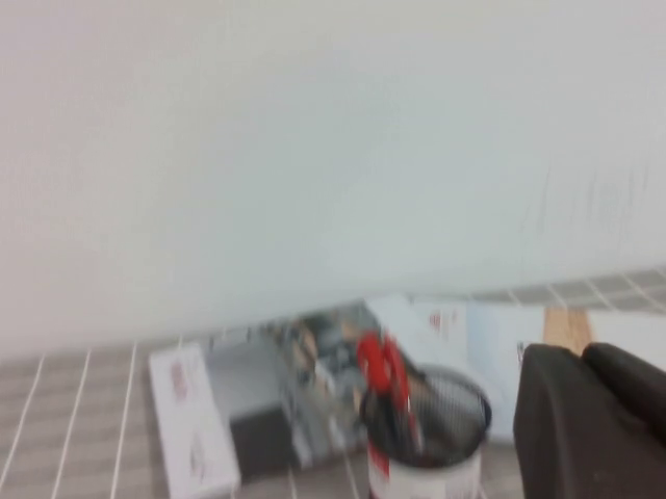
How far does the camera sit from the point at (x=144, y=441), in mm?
572mm
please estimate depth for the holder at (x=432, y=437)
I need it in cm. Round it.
43cm
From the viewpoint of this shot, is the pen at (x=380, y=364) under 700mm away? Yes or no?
Yes
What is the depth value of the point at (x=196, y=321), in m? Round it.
0.71m
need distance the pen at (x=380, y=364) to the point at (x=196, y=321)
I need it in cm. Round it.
30cm
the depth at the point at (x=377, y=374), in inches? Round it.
18in
